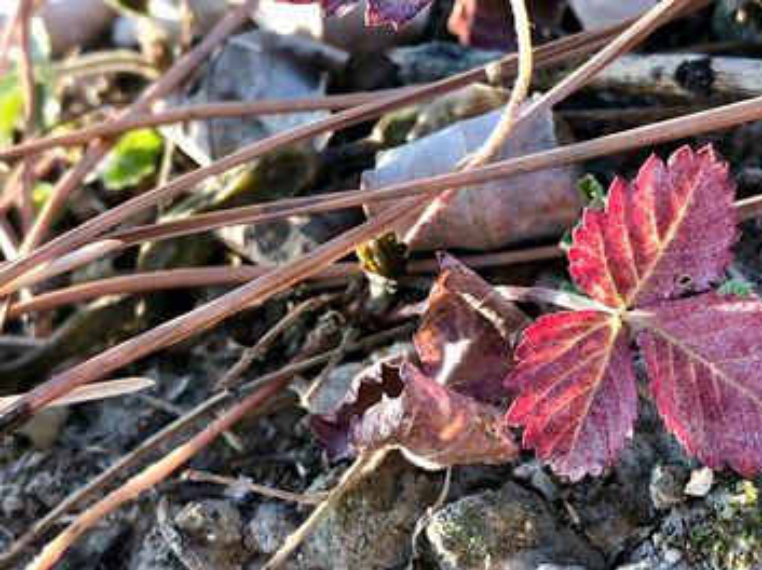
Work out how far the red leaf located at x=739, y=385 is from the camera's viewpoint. 14.8cm
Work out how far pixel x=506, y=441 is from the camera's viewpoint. 15.7cm
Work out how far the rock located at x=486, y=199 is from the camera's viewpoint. 17.0cm
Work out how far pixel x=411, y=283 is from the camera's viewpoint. 17.4cm
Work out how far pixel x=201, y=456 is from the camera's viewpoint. 17.6cm
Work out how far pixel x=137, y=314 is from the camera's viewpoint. 18.7cm
